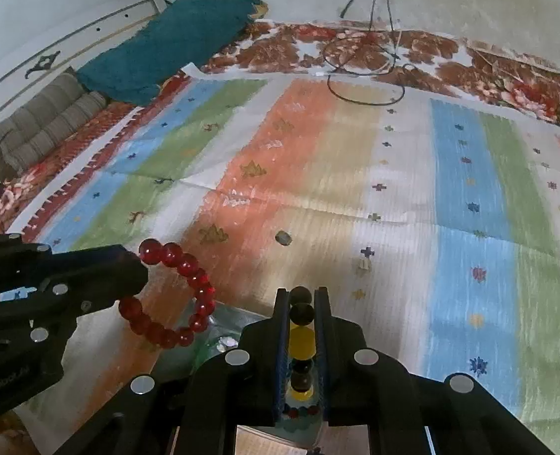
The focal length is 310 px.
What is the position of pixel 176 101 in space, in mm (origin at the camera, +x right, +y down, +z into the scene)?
(-258, -307, 679)

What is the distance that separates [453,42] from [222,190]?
2.703 feet

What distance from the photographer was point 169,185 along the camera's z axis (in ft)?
1.512

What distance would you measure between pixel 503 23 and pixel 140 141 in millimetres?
1071

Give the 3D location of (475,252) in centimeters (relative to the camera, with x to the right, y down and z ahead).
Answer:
(23.8, 3.2, 32.0)

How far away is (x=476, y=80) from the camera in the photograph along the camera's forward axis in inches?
24.53

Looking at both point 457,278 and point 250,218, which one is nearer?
point 457,278

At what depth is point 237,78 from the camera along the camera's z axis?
723 mm

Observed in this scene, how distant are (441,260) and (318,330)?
28.7 cm

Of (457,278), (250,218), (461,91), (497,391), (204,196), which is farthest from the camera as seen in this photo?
(461,91)

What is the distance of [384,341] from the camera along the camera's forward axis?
0.272 metres

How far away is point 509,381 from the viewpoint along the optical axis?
0.703 ft

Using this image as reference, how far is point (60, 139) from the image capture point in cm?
62.6

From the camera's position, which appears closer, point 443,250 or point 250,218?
point 443,250

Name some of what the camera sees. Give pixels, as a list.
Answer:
- red bracelet [175,294]

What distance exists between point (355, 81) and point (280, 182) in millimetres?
383

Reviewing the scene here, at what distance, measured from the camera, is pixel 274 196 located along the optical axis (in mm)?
422

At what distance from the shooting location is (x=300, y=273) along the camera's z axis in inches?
13.39
